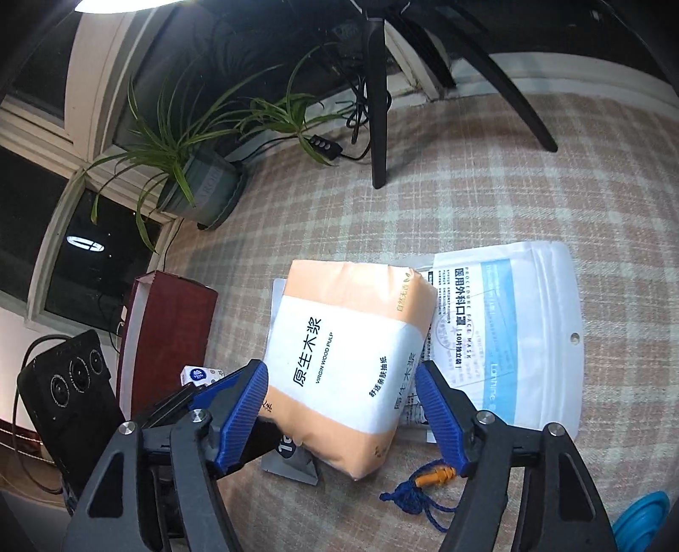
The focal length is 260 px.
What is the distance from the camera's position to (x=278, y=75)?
0.757 feet

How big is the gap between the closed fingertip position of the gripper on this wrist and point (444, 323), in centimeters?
6.6

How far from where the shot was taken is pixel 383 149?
194 mm

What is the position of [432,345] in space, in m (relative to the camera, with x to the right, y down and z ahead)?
(0.054, 0.030, 0.146)

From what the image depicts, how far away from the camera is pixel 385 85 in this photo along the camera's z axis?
0.141 metres

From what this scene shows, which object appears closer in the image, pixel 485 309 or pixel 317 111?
pixel 485 309

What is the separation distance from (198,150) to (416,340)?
41.4 centimetres

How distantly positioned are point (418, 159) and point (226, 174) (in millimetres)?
322

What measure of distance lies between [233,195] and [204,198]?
0.170 feet

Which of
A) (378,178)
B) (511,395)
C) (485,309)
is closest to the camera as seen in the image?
(511,395)

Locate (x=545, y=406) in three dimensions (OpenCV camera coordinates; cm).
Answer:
(11.5, 6.2, 10.4)

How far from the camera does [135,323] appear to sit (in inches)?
14.92

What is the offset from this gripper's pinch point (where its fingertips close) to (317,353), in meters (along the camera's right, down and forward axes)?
(-0.013, -0.006, 0.006)

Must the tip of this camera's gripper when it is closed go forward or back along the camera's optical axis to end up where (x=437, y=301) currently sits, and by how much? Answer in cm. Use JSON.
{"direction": "forward", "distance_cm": 2.4}

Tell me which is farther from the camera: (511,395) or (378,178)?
(378,178)

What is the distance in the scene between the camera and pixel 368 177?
0.807 ft

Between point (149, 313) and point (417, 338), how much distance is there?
1.020ft

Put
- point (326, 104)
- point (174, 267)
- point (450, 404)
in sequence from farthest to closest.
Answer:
1. point (174, 267)
2. point (326, 104)
3. point (450, 404)

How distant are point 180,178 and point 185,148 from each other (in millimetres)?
60

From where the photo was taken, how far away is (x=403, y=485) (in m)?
0.135

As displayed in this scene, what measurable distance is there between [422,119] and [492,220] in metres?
0.151

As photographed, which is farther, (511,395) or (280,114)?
(280,114)

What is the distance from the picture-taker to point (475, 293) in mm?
142

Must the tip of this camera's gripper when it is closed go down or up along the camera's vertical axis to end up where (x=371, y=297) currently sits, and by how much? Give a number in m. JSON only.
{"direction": "up", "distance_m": 0.036}

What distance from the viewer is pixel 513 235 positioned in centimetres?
15.2

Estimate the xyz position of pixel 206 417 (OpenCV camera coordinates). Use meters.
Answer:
(-0.045, 0.041, 0.073)

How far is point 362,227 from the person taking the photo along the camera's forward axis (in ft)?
0.757
